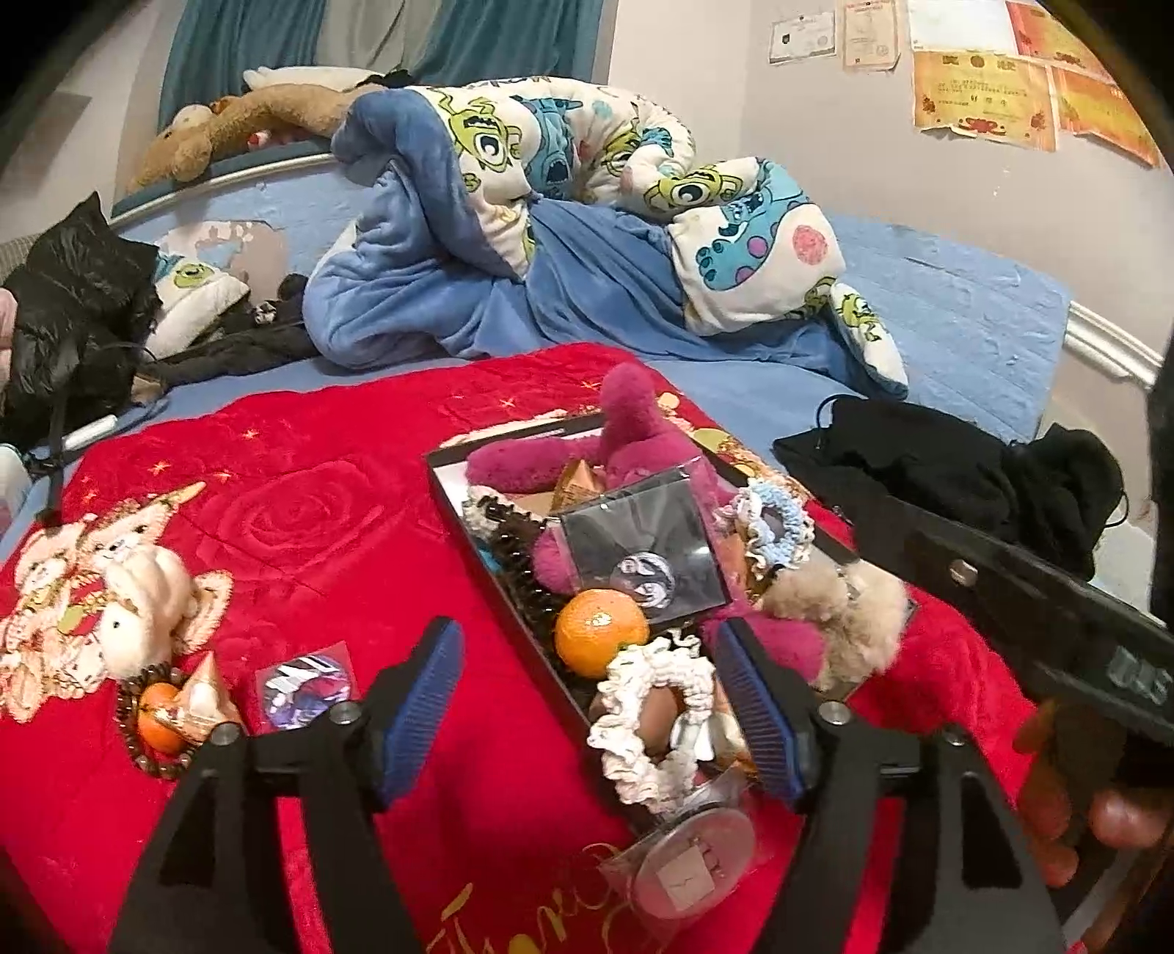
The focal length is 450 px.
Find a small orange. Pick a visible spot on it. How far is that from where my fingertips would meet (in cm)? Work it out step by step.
Where the fingertips would meet: pixel (587, 620), depth ≈ 13.1 cm
Small orange: pixel (596, 624), depth ≈ 17.8 cm
Forward = object depth - fingertip depth = 17.8 - 13.1 = 4.7 cm
Right of the fingertips ≈ 0.4 cm
Down from the fingertips ≈ 1.4 cm
Total distance = sqrt(forward^2 + right^2 + down^2) = sqrt(4.7^2 + 0.4^2 + 1.4^2) = 4.9 cm
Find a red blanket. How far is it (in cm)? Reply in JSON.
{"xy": [315, 508], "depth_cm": 33.4}
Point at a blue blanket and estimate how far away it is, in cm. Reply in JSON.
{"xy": [422, 279], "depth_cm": 65.6}
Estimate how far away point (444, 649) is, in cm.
9.6
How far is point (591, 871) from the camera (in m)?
0.14
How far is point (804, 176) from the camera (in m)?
0.86
